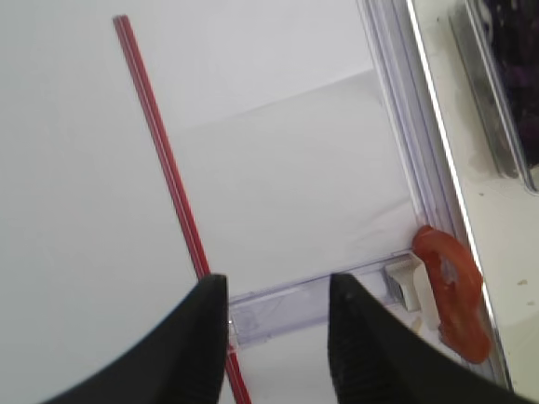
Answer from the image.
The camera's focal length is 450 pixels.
Q1. Is the tomato slice sitting left or right of the fingertips?
A1. right

Q2. Tool tip moves 6 cm along its heading. Still short of the tomato slice afterwards? Return a boolean.
A2. true

